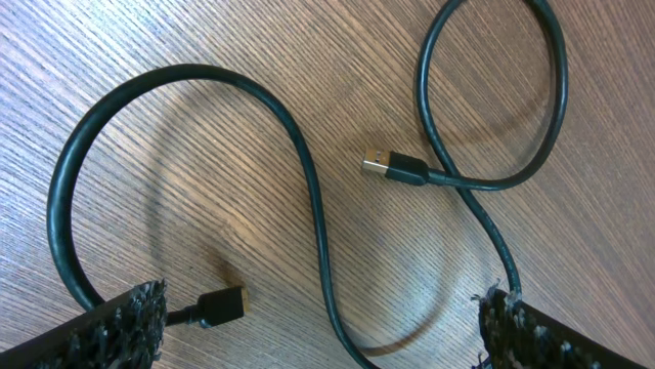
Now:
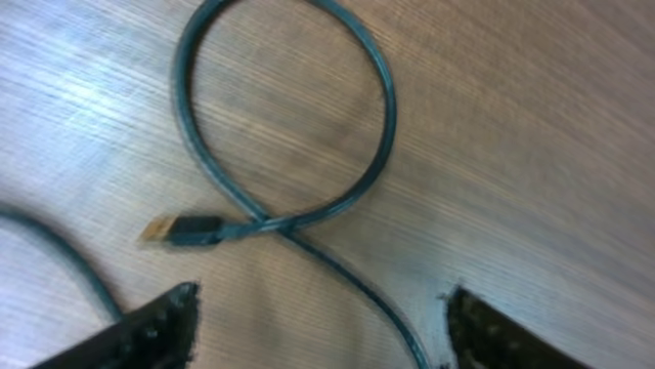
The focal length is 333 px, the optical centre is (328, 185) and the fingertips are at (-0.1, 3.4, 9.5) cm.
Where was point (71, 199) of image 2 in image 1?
[320, 110]
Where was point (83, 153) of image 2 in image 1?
[340, 76]
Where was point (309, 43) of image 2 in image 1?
[519, 44]
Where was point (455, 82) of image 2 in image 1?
[599, 111]
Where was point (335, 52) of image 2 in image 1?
[533, 58]
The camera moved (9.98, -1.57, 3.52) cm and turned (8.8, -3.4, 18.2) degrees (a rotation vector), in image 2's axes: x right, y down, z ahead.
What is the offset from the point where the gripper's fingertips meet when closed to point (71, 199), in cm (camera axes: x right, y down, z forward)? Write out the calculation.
In image 1: (320, 110)
Lens distortion: small
Corrected for the turn = (320, 110) rotated by (-8.8, 3.4, -18.2) degrees = (325, 165)
Disparity in x = 325 - 71 = 254 px
Pixels from centre = 325 - 328 = -3 px
Depth = (focal length × move right - pixels from centre × move ahead) / disparity = (333 × 9.98 - (-3) × 3.52) / 254 = (3323.34 - (-10.56)) / 254 = 3333.9 / 254 = 13.1 cm
Right of the camera ≈ -10.3 cm
Down from the camera ≈ 0.5 cm
Offset = (right, down, depth) - fingertips = (-10.3, 0.5, 13.1) - (-0.1, 3.4, 9.5) = (-10.2, -2.9, 3.6) cm
Would closing now pinch that exact spot? no
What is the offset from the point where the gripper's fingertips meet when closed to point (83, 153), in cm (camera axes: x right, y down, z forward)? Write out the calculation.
In image 1: (340, 76)
Lens distortion: small
Corrected for the turn = (340, 76) rotated by (-8.8, 3.4, -18.2) degrees = (333, 128)
Disparity in x = 333 - 83 = 250 px
Pixels from centre = 333 - 328 = 5 px
Depth = (focal length × move right - pixels from centre × move ahead) / disparity = (333 × 9.98 - 5 × 3.52) / 250 = (3323.34 - 17.6) / 250 = 3305.74 / 250 = 13.2 cm
Right of the camera = (x - centre x) × depth / focal length = (83 - 328) × 13.2 / 333 = -9.7 cm
Down from the camera = (y - centre y) × depth / focal length = (153 - 185) × 13.2 / 333 = -1.3 cm
Offset = (right, down, depth) - fingertips = (-9.7, -1.3, 13.2) - (-0.1, 3.4, 9.5) = (-9.6, -4.7, 3.7) cm
Would closing now pinch that exact spot? no
